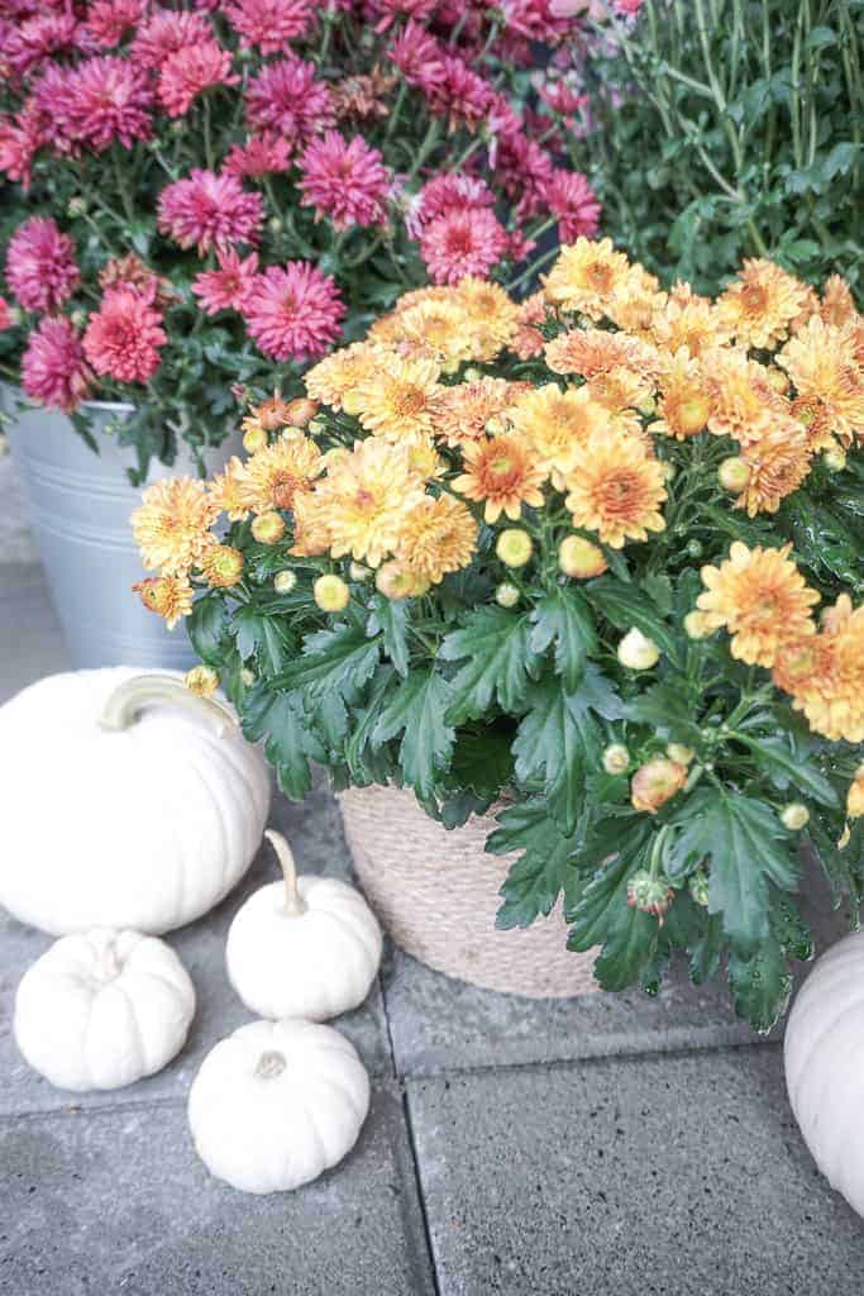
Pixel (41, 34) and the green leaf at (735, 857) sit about 64 cm from each other.
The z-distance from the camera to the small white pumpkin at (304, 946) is 98 cm.
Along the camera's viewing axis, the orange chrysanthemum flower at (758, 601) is 75 cm out.
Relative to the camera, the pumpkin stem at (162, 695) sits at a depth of 104 cm.
